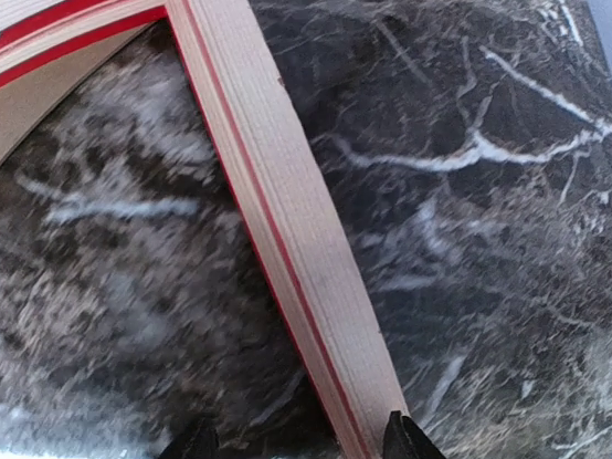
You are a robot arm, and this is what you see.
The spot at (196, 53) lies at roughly 99 millimetres from the camera.
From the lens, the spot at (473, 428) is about 127 millimetres away.
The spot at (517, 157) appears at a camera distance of 139 millimetres.
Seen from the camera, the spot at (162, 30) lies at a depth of 108 millimetres.
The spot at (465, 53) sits 137 millimetres from the camera.
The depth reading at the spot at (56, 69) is 96 millimetres.
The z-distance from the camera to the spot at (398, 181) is 124 millimetres.
